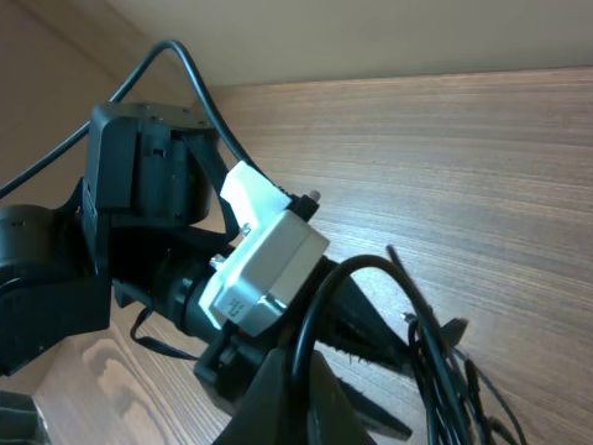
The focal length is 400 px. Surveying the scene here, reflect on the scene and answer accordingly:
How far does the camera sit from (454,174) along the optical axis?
468 millimetres

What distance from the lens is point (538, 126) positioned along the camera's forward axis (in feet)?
1.411

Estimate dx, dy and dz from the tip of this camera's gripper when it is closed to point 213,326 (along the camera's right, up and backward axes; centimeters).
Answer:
(-4.4, -2.1, -11.8)

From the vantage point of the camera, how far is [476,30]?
1.516 ft

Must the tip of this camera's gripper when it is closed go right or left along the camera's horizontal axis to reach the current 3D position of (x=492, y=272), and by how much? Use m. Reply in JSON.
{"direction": "right", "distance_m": 0.195}

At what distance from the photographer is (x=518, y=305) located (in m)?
0.370

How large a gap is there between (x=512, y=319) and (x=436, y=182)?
0.586 ft

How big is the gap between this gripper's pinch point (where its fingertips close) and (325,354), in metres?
0.396

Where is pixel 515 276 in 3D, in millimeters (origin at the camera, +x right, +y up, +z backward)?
(211, -52, -382)

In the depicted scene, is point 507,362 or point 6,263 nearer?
point 6,263

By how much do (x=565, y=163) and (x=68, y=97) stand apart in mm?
872

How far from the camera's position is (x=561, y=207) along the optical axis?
1.259 feet

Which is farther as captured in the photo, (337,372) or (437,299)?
(337,372)

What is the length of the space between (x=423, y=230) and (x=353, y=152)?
0.174 metres

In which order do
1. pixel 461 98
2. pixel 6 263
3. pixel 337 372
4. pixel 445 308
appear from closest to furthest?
1. pixel 6 263
2. pixel 445 308
3. pixel 337 372
4. pixel 461 98

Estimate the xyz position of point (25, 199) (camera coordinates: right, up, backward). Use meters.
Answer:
(-0.527, 0.044, -0.773)

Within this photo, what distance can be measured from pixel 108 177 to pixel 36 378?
875 mm

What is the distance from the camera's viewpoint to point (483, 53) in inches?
19.17

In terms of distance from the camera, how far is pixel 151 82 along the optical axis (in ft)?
2.977

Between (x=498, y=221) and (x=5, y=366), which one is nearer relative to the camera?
(x=5, y=366)

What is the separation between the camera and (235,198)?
171 millimetres

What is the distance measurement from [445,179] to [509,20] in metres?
0.183

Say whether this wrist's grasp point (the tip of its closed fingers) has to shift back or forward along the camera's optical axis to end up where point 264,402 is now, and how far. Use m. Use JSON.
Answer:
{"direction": "back", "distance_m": 0.028}

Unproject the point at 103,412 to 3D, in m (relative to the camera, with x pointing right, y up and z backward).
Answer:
(-0.332, -0.326, -0.685)

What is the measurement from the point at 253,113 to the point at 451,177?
44.8 cm

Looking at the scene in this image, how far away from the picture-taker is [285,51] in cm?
68.2

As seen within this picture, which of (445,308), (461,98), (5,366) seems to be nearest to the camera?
(5,366)
